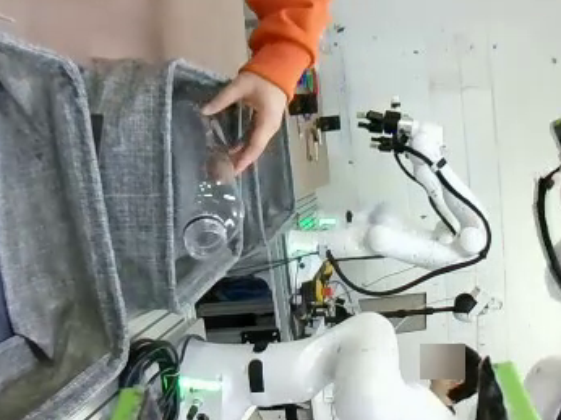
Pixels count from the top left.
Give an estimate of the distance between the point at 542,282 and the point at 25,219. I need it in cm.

Approximately 395.6 centimeters.

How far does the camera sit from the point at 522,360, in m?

Approximately 3.887 meters.

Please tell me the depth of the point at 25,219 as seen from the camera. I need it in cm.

Approximately 41.2 centimeters.

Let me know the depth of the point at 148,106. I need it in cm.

Approximately 45.9 centimeters.

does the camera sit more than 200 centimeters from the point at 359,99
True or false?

True.

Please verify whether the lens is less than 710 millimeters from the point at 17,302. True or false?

True.

